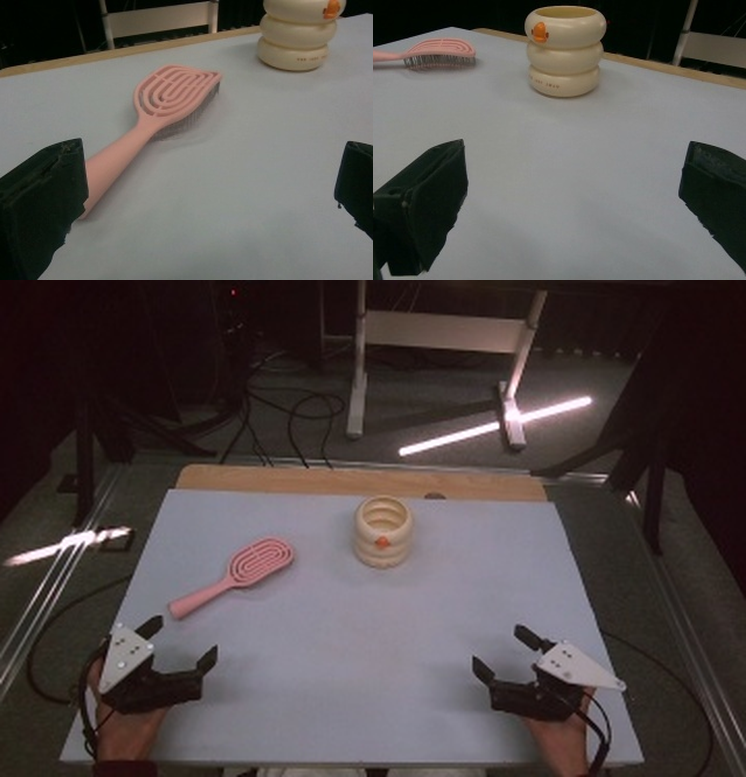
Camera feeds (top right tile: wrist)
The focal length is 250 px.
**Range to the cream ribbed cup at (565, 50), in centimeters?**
30.2 cm

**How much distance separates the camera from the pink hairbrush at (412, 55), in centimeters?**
40.0 cm

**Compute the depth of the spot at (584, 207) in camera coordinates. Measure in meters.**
0.201 m

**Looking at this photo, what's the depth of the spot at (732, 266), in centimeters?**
16.7 cm

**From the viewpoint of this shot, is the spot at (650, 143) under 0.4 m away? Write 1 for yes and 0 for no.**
1

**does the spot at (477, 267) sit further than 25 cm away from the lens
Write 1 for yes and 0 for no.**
0

